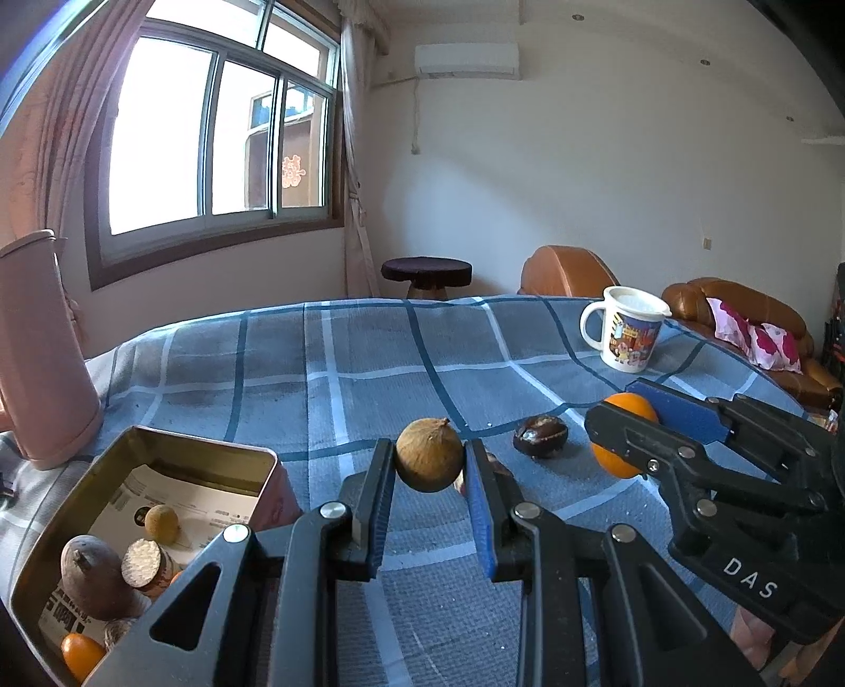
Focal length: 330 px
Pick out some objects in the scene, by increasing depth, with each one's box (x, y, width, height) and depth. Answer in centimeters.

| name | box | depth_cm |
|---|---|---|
| dark brown chestnut | [513, 415, 56, 43] | 23.3 |
| white printed mug | [580, 286, 91, 88] | 34.2 |
| brown leather sofa | [518, 245, 101, 53] | 138.4 |
| dark round stool | [381, 257, 91, 44] | 205.3 |

